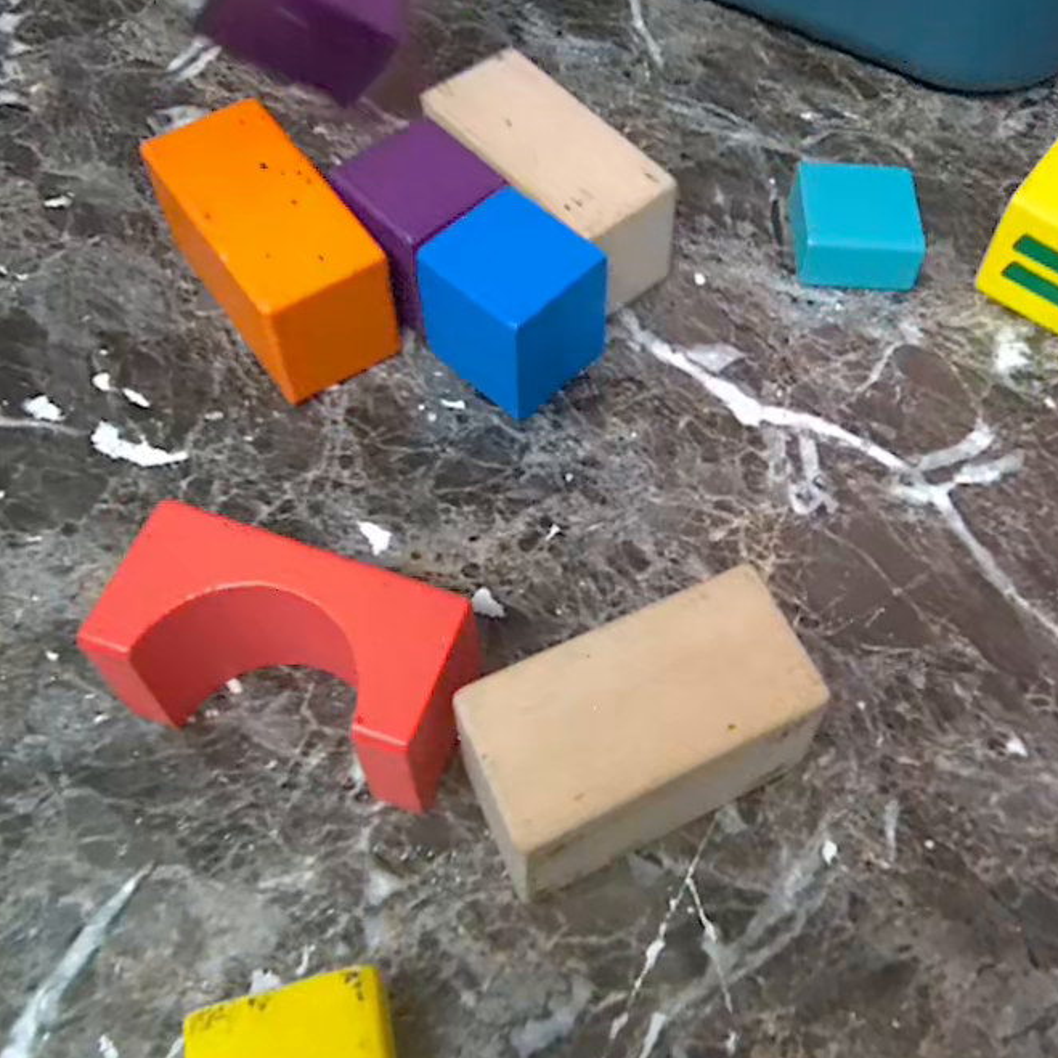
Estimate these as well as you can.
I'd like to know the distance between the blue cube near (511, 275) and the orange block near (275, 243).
Measured point to point, the blue cube near (511, 275) and the orange block near (275, 243) are 5.1 cm apart.
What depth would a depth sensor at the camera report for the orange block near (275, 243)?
The orange block near (275, 243) has a depth from the camera of 23.2 cm.
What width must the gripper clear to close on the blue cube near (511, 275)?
A gripper closing on the blue cube near (511, 275) needs an opening of about 4.2 cm.
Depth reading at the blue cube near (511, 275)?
From the viewpoint of this photo, the blue cube near (511, 275) is 23.2 cm away.
